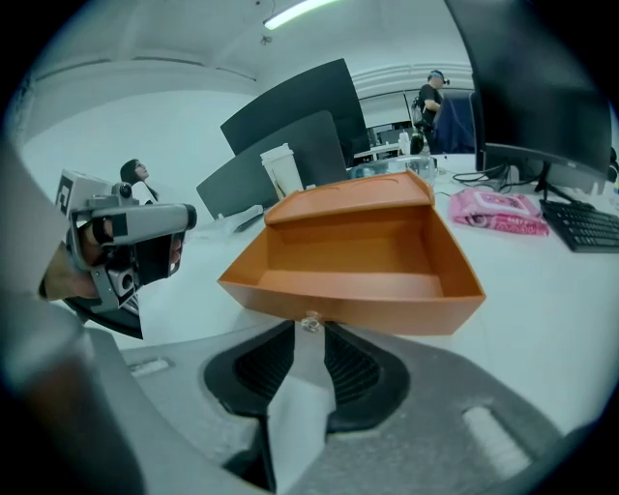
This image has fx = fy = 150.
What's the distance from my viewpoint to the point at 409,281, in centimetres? 14.5 centimetres
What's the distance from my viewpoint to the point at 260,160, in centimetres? 46.2 centimetres
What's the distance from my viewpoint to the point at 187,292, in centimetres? 29.1 centimetres
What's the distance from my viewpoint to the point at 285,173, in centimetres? 35.8 centimetres
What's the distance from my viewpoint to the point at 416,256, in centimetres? 16.6 centimetres
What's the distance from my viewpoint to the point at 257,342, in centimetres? 6.4 centimetres
